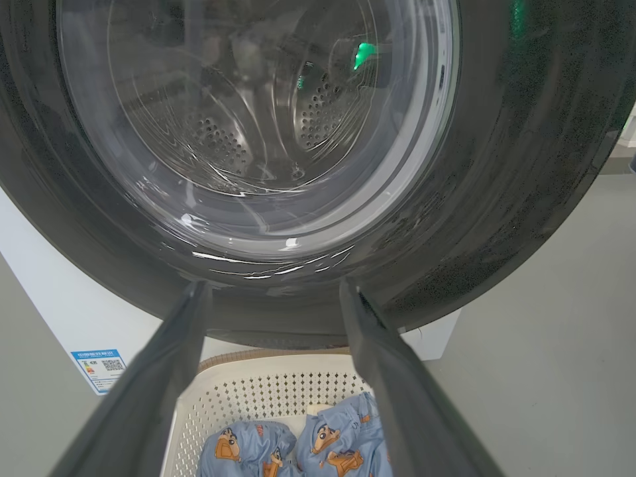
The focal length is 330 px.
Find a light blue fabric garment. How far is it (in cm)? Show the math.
Pixel: (243, 451)
Endpoints: (202, 449), (291, 449)
Apparent size = 291 - 202 = 89 px
Actual size ~ 11.6 cm
Distance = focal length * actual size / apparent size = 330 * 11.6 / 89 = 43.0 cm
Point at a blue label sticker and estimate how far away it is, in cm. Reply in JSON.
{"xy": [102, 365], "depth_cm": 46.5}
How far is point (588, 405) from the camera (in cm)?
48.3
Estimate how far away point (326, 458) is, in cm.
38.9
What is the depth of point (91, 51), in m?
0.274
